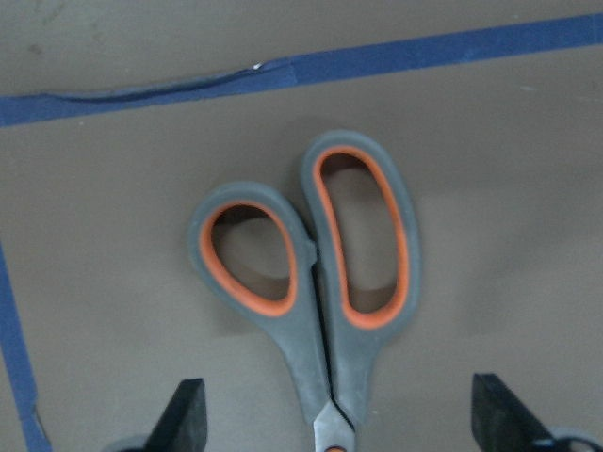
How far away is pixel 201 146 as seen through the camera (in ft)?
0.502

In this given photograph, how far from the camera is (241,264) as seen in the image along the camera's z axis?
0.524 ft

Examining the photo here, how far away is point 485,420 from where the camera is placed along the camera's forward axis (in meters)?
0.135

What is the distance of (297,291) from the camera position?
0.497ft

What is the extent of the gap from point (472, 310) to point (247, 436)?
0.327 ft

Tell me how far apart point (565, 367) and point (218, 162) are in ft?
0.499

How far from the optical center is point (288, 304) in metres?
0.152

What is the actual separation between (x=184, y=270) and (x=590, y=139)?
15.2 centimetres

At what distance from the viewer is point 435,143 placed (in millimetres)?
153

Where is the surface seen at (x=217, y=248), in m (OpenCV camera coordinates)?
(-0.031, 0.007, 0.159)

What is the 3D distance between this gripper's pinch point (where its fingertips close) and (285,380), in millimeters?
20

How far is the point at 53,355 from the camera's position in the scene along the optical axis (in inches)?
6.55

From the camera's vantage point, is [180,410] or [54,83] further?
[54,83]

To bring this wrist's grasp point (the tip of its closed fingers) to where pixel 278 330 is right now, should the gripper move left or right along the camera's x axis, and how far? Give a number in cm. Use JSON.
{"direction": "left", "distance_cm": 2.1}

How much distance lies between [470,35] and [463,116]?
2.7cm

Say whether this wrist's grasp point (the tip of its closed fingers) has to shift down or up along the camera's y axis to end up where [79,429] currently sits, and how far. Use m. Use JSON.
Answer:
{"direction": "down", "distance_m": 0.022}

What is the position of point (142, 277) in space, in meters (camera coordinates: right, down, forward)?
(-0.059, 0.018, 0.161)

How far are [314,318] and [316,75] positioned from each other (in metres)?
0.084

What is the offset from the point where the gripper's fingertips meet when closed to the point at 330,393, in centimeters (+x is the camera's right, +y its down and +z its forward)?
(-0.2, 0.3, 0.0)

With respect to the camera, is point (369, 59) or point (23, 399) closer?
point (369, 59)

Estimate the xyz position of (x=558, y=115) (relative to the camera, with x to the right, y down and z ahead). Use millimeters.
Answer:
(89, -39, 151)

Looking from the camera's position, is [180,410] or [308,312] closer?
[180,410]

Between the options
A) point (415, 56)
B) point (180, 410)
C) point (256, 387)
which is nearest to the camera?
point (180, 410)

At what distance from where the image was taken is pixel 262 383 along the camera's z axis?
16.8 centimetres

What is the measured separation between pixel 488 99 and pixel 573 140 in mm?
34

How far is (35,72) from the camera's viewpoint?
149mm

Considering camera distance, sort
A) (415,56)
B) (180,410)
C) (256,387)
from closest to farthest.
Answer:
(180,410) → (415,56) → (256,387)
